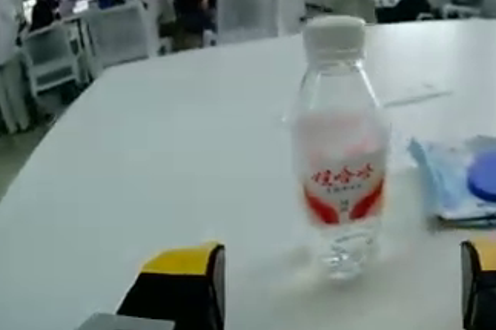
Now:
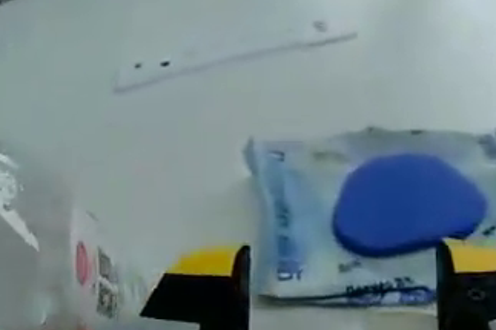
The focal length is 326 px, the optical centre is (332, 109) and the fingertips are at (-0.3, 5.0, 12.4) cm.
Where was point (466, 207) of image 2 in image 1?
out of view
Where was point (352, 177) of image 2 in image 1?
[474, 164]
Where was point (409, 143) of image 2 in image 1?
out of view
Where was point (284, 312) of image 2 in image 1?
[446, 235]
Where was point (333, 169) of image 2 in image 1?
[462, 159]
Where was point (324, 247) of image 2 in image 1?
[466, 197]
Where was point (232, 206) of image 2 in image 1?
[401, 184]
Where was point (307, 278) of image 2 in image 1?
[461, 211]
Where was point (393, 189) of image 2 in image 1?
out of view
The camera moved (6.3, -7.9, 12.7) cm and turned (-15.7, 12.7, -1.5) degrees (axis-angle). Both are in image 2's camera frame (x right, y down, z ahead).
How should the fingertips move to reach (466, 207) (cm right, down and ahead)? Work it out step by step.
In image 1: out of view, so can't triangulate
Depth by eye ≈ 20.8 cm
Right of the camera ≈ 9.4 cm
Down from the camera ≈ 6.9 cm
Offset = (right, down, depth) − fingertips = (9.4, 6.9, 20.8) − (-0.3, 5.0, 12.4) = (9.7, 1.9, 8.4) cm
Between the fingers? no
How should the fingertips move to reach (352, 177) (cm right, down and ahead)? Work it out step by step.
In image 1: (474, 164)
Lens distortion: large, but it mostly cancels out here
Corrected for the turn = (474, 164) rotated by (15.7, -12.7, 1.5) degrees = (393, 76)
Disparity in y = 76 − 177 = -101 px
Pixels from centre = 76 − 109 = -33 px
Depth = (focal length × move down − pixels from centre × move ahead) / disparity = (326 × (-7.9) − (-33) × 12.7) / (-101) = (-2575.4 − (-419.1)) / (-101) = -2156.3 / (-101) = 21.3 cm
Right of the camera = (x − centre x) × depth / focal length = (352 − 332) × 21.3 / 326 = 1.3 cm
Down from the camera = (y − centre y) × depth / focal length = (177 − 109) × 21.3 / 326 = 4.4 cm
Offset = (right, down, depth) − fingertips = (1.3, 4.4, 21.3) − (-0.3, 5.0, 12.4) = (1.6, -0.6, 8.9) cm
Between the fingers? no
